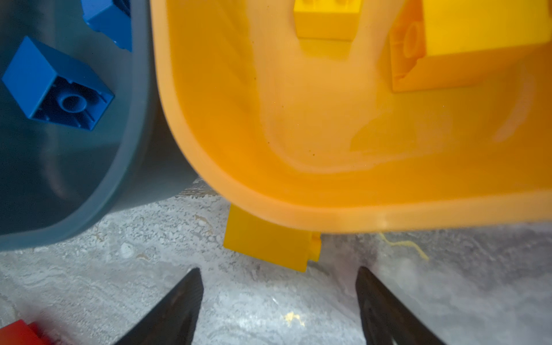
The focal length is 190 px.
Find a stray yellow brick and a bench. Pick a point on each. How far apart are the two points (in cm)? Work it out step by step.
Stray yellow brick: pixel (265, 241), depth ≈ 8.5 cm
Bench: pixel (149, 283), depth ≈ 13.1 cm
Gap in the image plane ≈ 9.2 cm
Depth gap = 13.1 - 8.5 = 4.6 cm
Distance = √(gap in the image plane² + depth gap²) = √(9.2² + 4.6²) = 10.3 cm
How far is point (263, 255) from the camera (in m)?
0.085
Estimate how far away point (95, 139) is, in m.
0.142
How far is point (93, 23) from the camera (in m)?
0.110
